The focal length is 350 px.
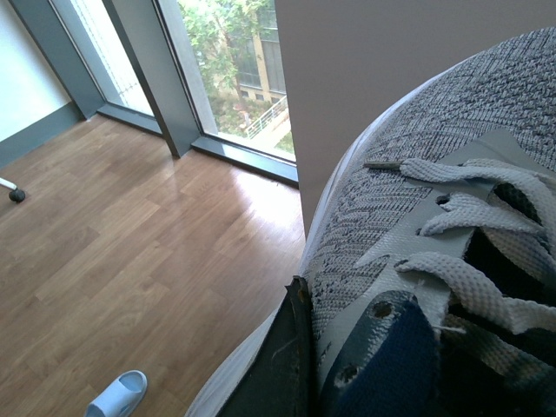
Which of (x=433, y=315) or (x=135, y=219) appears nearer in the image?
(x=433, y=315)

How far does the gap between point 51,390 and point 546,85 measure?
1232 mm

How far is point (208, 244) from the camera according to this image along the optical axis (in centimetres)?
125.3

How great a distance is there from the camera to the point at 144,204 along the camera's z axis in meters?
1.463

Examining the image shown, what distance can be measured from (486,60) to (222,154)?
1.548m

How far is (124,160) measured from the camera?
1744 millimetres

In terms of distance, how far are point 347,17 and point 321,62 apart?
0.263 feet

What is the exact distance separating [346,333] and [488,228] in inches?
1.69

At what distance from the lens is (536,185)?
0.275 feet

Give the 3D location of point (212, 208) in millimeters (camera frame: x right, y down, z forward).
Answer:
(-260, -18, 1391)

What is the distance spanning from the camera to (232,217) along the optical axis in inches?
52.67

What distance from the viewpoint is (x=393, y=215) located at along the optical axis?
0.095 metres

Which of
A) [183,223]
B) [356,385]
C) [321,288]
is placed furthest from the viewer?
[183,223]

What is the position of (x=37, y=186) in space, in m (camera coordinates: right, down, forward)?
(-1.161, -0.132, 1.663)

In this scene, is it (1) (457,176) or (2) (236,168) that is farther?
(2) (236,168)

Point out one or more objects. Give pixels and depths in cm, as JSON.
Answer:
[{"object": "pale-blue slide", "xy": [117, 396], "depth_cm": 88.3}, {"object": "castor", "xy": [16, 195], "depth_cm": 158.7}]

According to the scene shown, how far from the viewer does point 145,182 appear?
158.3 cm

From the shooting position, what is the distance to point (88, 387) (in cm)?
95.8
